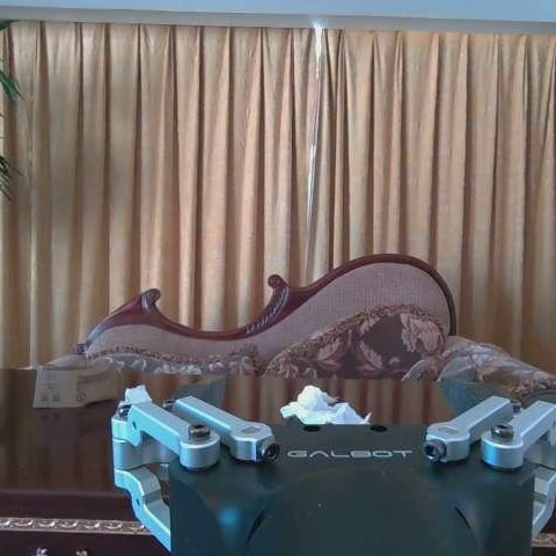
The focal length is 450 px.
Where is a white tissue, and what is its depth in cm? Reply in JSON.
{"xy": [315, 408], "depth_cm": 62.6}
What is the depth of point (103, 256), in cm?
256.1
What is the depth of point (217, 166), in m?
2.519
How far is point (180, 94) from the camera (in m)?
2.522
